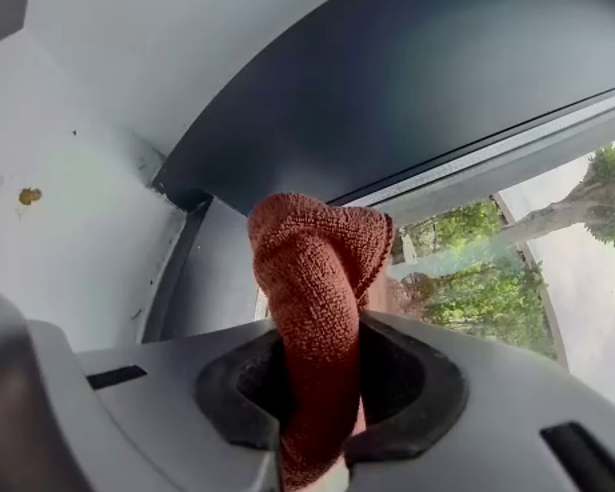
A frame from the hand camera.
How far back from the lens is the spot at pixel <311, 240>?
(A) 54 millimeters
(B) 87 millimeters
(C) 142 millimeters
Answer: B
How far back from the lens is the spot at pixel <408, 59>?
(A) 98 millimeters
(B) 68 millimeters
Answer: B
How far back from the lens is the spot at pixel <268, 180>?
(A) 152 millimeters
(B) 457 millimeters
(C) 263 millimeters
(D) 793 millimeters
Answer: A
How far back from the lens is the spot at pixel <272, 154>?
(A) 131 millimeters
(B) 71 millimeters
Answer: A
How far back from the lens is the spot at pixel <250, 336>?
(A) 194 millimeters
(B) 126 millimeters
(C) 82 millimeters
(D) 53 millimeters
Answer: C
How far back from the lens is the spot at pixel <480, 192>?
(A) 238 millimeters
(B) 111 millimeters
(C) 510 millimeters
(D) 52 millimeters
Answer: B
